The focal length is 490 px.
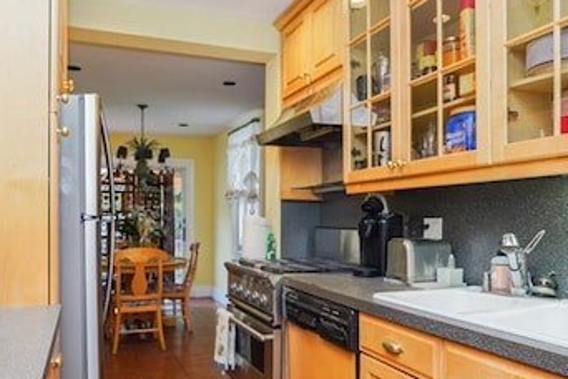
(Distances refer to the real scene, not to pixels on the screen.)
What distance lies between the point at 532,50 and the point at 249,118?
15.9 ft

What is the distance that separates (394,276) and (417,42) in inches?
41.0

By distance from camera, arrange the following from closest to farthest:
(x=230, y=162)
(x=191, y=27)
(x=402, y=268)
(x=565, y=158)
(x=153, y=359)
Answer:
(x=565, y=158) < (x=402, y=268) < (x=191, y=27) < (x=153, y=359) < (x=230, y=162)

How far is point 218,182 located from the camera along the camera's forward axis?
301 inches

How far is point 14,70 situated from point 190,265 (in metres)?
3.45

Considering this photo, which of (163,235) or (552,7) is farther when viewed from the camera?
(163,235)

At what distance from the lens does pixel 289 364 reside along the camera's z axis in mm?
2397

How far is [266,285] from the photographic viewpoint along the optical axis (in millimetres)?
2539

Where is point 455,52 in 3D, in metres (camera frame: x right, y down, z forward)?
(0.66, -0.52, 1.98)

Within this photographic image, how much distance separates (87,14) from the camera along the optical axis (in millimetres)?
3019

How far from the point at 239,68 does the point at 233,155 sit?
253 centimetres

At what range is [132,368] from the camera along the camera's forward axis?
376cm

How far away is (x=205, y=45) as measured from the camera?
3.32 metres

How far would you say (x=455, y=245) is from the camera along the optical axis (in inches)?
90.6

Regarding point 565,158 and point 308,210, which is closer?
point 565,158

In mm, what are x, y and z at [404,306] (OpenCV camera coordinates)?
(394, 393, 1641)

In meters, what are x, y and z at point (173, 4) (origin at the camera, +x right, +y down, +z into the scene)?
(-0.72, -1.19, 3.17)

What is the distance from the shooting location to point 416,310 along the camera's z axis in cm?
157

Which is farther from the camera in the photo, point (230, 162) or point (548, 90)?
point (230, 162)

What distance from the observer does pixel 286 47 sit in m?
3.44

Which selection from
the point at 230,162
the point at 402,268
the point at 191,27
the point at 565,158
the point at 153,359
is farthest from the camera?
the point at 230,162

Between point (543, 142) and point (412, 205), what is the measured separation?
3.45 ft

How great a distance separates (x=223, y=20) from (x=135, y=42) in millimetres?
616
